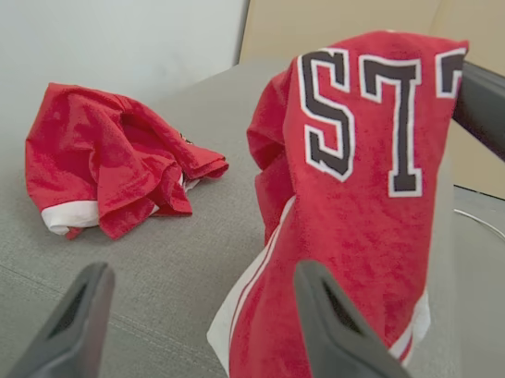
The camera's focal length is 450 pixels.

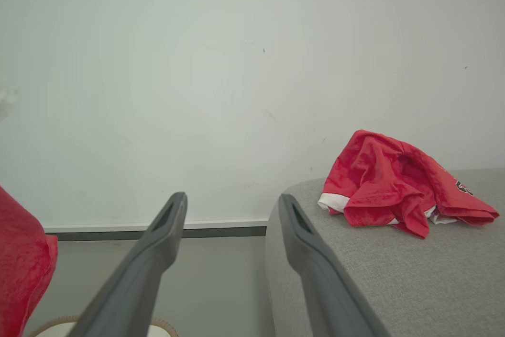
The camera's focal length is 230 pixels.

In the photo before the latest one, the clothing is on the left.
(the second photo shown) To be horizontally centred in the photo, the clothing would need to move left.
